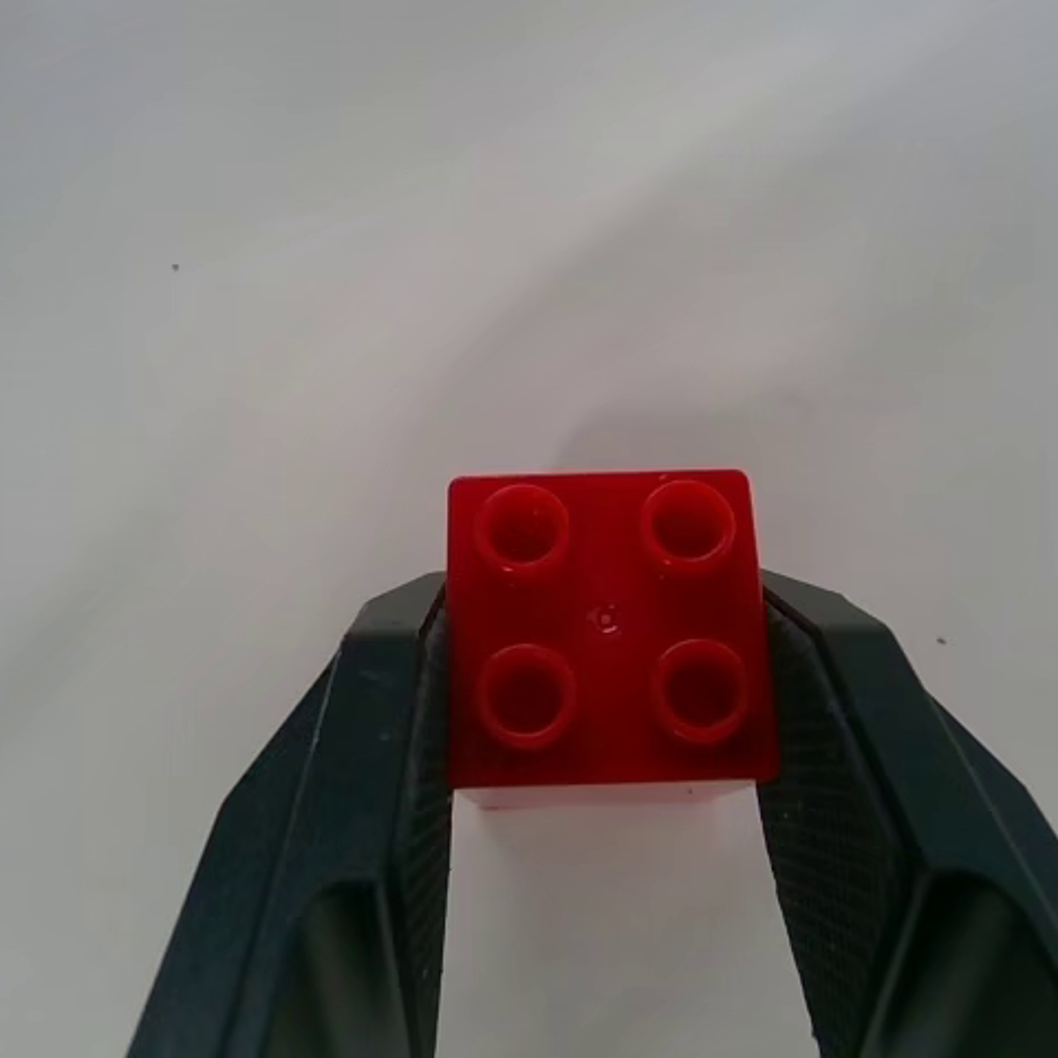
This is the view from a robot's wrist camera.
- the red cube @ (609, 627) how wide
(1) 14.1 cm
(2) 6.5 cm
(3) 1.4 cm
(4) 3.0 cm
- (4)
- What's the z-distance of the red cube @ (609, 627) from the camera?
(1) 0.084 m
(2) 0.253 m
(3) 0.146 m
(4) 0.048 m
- (1)
